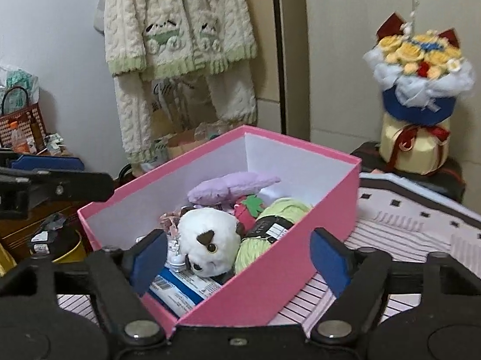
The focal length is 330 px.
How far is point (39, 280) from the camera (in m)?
0.069
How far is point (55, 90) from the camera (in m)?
1.348
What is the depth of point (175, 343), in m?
0.054
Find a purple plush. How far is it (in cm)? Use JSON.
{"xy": [231, 187], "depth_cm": 44.4}
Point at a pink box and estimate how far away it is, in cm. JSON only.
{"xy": [277, 279], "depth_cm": 29.5}
